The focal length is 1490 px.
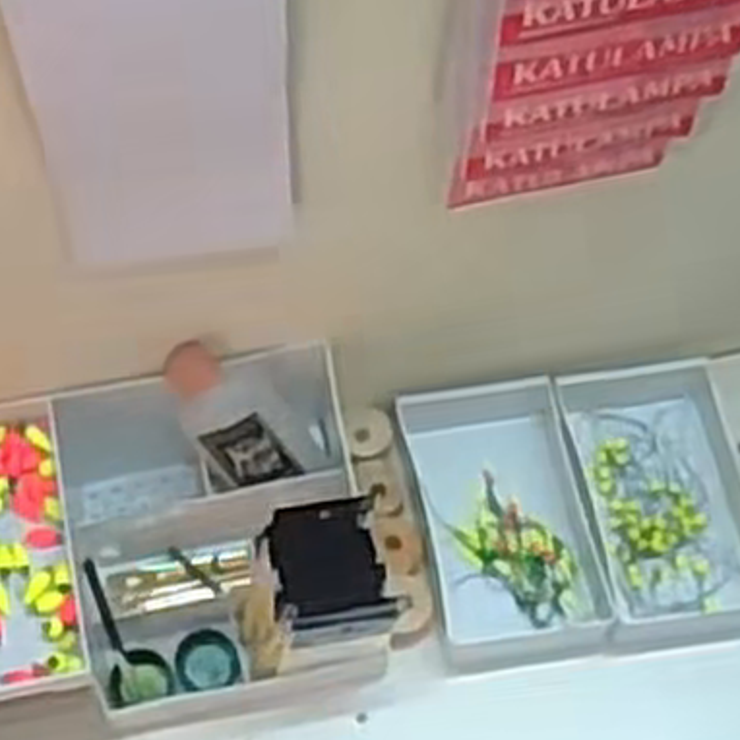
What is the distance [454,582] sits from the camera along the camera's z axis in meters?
0.779

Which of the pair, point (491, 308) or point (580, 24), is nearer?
point (580, 24)

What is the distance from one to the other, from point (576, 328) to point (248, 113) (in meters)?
0.329

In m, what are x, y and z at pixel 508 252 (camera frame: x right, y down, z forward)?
(0.072, -0.062, 0.788)

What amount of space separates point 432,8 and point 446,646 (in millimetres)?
338

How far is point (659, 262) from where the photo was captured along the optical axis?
0.811 metres

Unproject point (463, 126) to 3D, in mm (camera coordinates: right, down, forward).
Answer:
(37, -98, 599)

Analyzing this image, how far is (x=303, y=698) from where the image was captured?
752mm

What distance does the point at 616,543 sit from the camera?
0.794m

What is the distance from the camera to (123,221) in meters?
0.604

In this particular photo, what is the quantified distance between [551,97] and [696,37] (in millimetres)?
57

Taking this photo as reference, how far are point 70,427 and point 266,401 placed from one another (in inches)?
8.82

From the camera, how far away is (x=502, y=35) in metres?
0.537

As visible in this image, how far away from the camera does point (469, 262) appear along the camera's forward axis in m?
0.786

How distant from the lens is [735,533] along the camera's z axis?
79.8 cm

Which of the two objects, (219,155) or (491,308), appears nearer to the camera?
(219,155)

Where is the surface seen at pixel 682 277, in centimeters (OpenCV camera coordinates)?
(16.7, -5.0, 81.7)

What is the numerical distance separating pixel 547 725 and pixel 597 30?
0.360 meters

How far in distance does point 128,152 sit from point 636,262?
1.117ft

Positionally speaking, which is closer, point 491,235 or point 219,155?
point 219,155

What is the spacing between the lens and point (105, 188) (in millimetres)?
583
